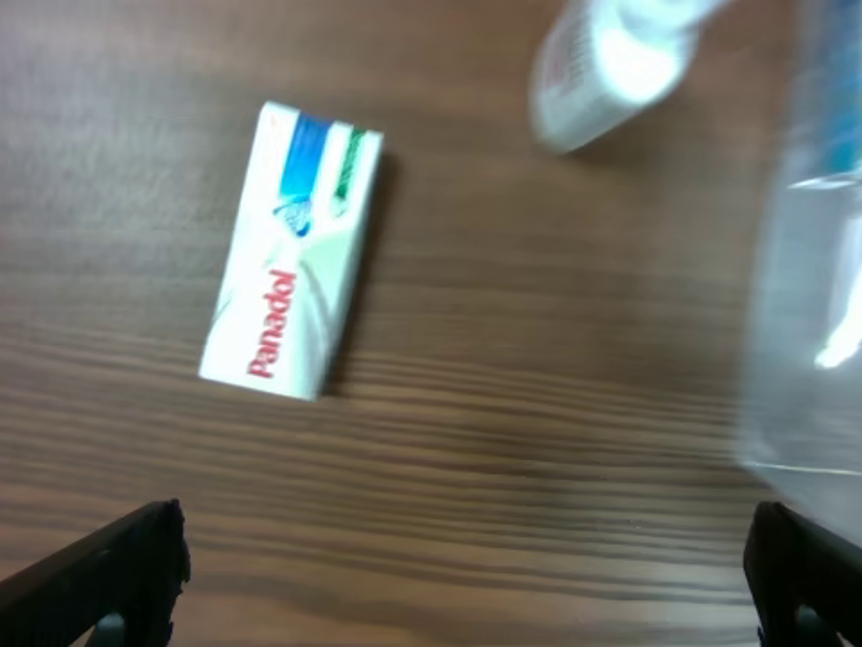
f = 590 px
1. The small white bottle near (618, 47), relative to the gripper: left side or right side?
Right.
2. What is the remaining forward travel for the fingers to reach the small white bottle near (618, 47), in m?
0.139 m.
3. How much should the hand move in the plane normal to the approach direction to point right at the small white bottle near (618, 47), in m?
0.049 m to the right, 0.070 m up.
